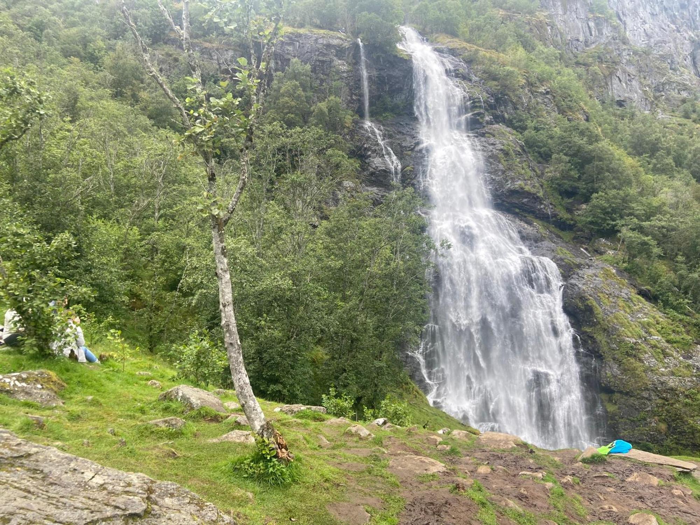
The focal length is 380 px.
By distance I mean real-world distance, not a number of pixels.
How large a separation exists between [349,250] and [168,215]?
45.1ft

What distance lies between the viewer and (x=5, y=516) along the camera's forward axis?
3.68m

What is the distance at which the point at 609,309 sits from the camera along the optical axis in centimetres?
3334

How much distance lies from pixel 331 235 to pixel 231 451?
74.5ft

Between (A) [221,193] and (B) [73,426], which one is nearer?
(B) [73,426]

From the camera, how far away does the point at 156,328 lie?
1980 centimetres

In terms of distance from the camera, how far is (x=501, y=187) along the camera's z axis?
4766cm

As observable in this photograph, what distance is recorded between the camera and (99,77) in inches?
1756

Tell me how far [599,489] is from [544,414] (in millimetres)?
20453

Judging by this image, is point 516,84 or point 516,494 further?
point 516,84

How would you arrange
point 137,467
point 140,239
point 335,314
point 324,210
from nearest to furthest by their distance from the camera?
point 137,467, point 335,314, point 140,239, point 324,210

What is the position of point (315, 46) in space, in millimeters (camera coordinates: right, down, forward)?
(-5239, -32846, 57500)

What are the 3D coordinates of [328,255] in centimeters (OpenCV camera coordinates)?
(-142, -46, 2539)

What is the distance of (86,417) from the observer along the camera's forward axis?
23.6ft

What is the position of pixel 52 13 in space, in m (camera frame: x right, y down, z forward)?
(-45.46, -38.03, 57.78)

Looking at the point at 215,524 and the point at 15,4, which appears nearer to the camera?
the point at 215,524

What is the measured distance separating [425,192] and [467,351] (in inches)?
850

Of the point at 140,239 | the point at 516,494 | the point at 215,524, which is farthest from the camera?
the point at 140,239

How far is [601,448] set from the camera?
14.5 meters

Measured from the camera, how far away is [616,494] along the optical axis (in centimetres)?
1078

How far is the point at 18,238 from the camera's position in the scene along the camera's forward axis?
375 inches

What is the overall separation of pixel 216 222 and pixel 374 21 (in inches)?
2383

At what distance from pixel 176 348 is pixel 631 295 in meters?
39.5
